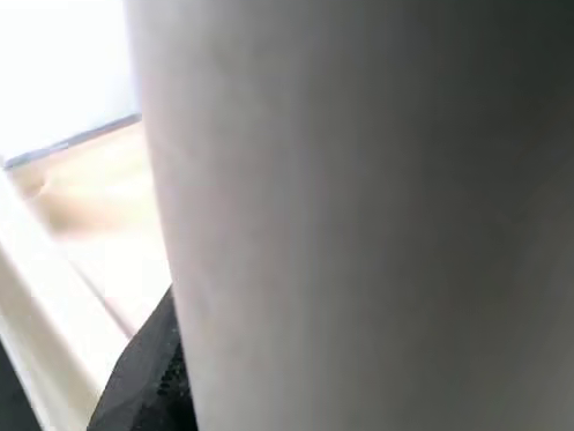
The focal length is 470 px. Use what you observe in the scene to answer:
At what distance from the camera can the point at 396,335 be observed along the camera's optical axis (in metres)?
0.05

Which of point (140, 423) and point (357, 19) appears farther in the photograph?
point (140, 423)

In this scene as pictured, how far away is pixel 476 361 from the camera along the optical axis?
5.2cm

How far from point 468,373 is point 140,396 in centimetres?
4.2

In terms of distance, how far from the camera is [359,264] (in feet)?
0.16

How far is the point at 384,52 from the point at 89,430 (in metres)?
0.06

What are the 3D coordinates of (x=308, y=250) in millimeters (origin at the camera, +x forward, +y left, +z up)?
(49, -2, -4)

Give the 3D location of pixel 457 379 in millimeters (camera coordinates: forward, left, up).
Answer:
(53, -20, -19)

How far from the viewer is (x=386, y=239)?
0.05 m

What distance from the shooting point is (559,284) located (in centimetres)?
5.0

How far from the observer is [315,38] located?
41 millimetres

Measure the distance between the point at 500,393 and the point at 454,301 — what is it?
0.052 feet

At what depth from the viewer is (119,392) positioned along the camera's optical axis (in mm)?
65

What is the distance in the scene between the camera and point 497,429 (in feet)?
0.19

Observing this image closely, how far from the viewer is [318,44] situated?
42 mm

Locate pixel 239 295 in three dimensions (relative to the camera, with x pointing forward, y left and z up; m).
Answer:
(0.055, 0.006, -0.009)

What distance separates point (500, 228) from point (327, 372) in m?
0.03

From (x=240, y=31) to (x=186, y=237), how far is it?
0.03 m

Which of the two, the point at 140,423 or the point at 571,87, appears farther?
the point at 140,423
